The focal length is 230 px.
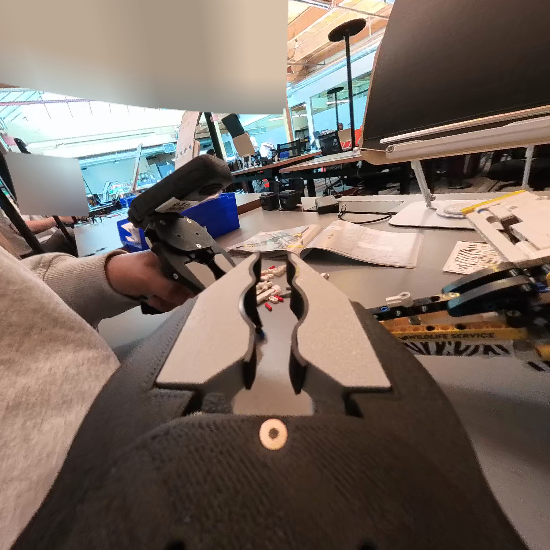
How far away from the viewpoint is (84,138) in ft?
16.095

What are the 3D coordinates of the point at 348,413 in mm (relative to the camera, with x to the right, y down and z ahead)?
(20, 38, 63)

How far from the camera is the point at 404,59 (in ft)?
1.263

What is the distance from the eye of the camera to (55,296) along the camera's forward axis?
0.237 m

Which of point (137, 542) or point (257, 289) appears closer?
point (137, 542)

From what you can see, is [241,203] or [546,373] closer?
[546,373]

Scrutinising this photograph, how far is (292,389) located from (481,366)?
14.8 centimetres

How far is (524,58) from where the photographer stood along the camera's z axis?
11.13 inches

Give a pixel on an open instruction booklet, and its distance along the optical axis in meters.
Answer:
[342, 241], 0.398 meters

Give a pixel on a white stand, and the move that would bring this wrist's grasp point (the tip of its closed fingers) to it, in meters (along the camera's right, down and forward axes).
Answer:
(422, 214), offset (0.305, -0.111, 0.325)

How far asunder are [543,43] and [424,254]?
268 mm

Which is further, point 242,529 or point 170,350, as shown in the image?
point 170,350

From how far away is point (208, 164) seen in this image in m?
0.208

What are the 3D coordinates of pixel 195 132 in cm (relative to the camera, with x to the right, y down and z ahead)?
(-40.3, -72.1, 116.7)

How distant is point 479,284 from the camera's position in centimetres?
14.2

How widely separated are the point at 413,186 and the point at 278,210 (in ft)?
11.667

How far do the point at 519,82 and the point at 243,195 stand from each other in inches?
39.39

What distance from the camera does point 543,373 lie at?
0.164 m

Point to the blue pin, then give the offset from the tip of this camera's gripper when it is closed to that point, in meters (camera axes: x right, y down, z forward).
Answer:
[261,336], offset (-0.015, 0.084, 0.109)

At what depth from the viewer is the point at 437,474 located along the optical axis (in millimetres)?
44

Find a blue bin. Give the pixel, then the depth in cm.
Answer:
(214, 214), 63.6 cm

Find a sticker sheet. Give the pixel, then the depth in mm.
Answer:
(470, 259), 308 mm
